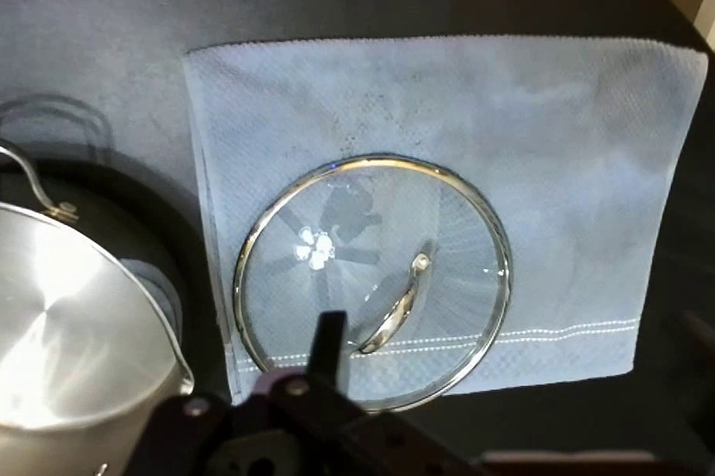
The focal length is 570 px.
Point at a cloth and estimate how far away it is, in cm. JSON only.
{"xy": [566, 187], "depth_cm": 51.9}
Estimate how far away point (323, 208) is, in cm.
48.6
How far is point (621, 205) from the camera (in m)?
0.537
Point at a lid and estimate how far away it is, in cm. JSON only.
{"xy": [364, 291], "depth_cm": 52.6}
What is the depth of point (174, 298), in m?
0.465
